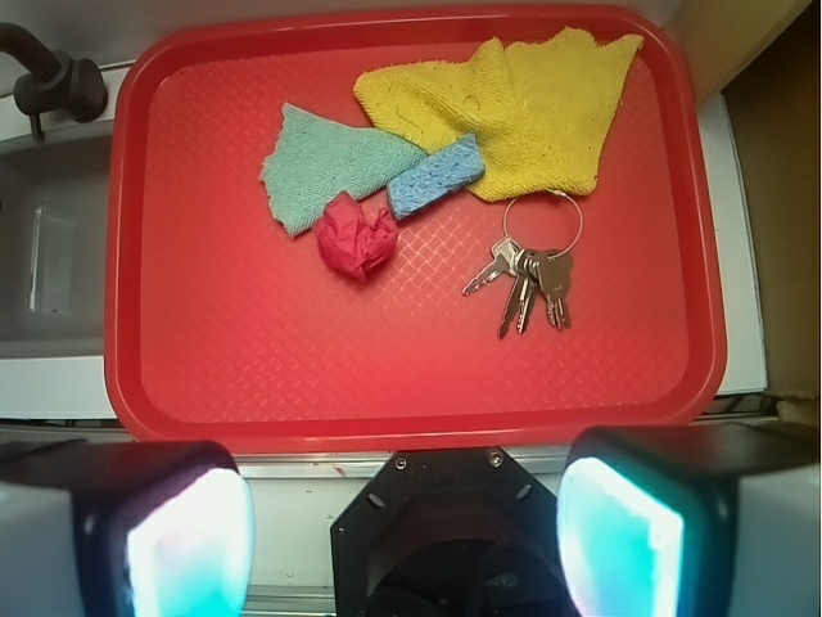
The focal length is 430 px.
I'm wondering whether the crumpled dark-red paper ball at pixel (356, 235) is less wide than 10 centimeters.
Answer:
Yes
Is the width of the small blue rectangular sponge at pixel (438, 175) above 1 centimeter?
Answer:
Yes
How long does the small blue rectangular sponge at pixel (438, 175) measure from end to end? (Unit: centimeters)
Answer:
6.5 centimeters
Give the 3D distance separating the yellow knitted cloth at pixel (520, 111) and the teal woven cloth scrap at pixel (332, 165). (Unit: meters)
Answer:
0.128 meters
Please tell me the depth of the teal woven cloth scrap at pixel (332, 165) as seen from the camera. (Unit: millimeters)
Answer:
284 millimeters
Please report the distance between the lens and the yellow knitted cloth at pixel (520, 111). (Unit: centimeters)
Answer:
26.5 centimeters
